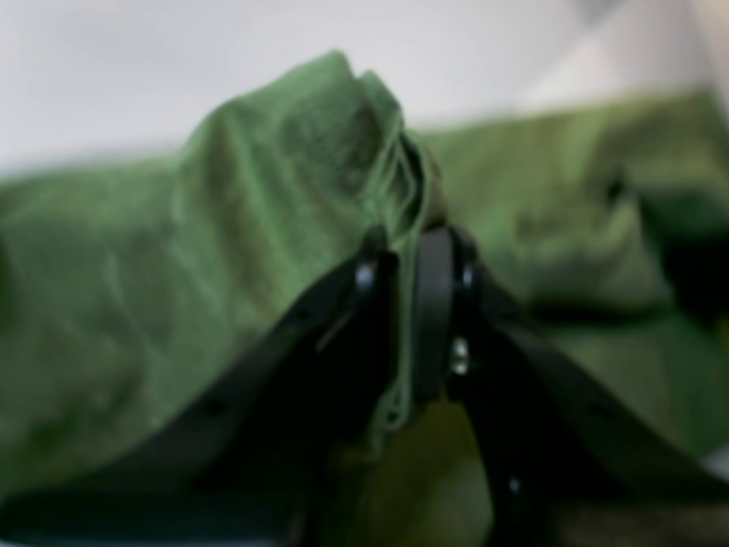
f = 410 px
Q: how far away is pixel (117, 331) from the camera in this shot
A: 13.0 centimetres.
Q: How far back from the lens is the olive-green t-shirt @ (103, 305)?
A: 13.2 centimetres.
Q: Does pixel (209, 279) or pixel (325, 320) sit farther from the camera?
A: Pixel (209, 279).
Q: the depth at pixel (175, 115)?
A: 16.3 centimetres.
